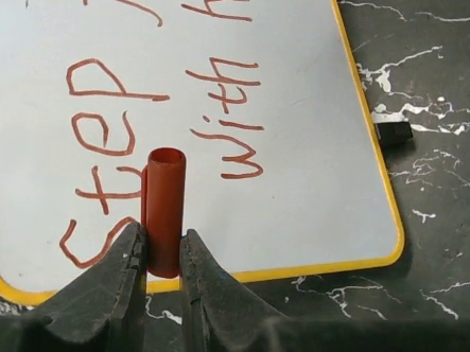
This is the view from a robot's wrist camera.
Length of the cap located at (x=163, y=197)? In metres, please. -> 0.040 m.
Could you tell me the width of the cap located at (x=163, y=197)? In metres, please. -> 0.012 m.
